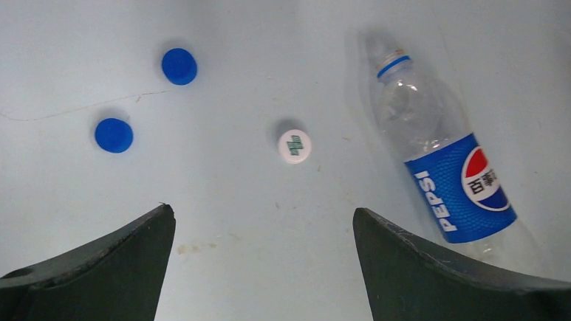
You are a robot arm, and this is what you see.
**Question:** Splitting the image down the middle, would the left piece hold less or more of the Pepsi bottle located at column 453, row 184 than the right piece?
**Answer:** less

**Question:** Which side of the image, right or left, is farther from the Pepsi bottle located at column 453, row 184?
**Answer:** left

